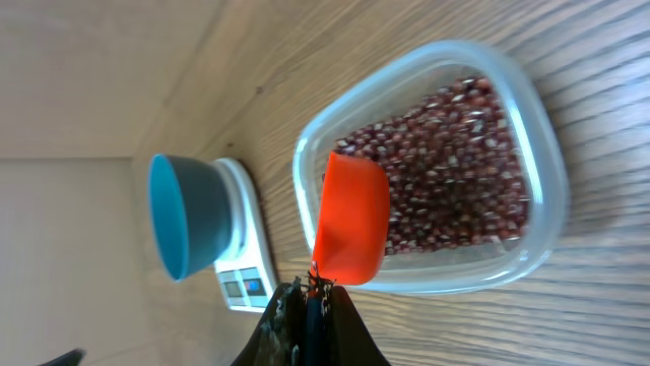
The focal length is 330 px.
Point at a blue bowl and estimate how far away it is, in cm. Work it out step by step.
Location: (188, 196)
Opposite edges: (181, 157), (200, 269)
Span in the image = sqrt((200 - 181)^2 + (269 - 157)^2) = 114 px
Real span ≈ 13.9 cm
Depth = focal length * real span / span in the image = 330 * 13.9 / 114 = 40.2 cm
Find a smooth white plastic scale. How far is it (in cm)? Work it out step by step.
Location: (245, 263)
Opposite edges: (218, 159), (254, 311)
Span in the image = sqrt((254 - 218)^2 + (311 - 159)^2) = 156 px
Real span ≈ 21.5 cm
Depth = focal length * real span / span in the image = 330 * 21.5 / 156 = 45.5 cm
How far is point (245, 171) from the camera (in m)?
0.440
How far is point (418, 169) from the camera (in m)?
0.197
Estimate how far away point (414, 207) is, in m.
0.199
